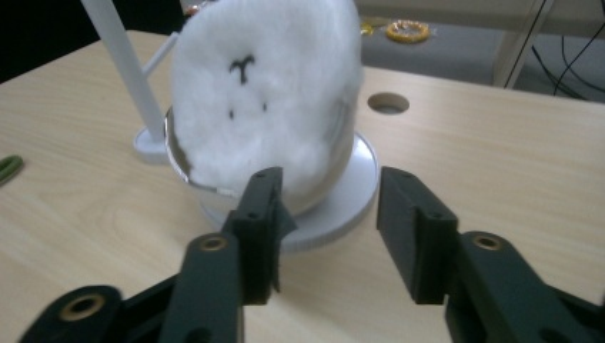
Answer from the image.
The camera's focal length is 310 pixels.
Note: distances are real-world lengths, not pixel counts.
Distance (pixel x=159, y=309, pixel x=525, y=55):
1701 mm
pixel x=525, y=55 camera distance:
1334 mm
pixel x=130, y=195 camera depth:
289 mm
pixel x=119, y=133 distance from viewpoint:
360 mm
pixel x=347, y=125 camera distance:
170 mm
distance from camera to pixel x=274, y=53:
175 mm
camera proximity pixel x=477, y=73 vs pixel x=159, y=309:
pixel x=159, y=309
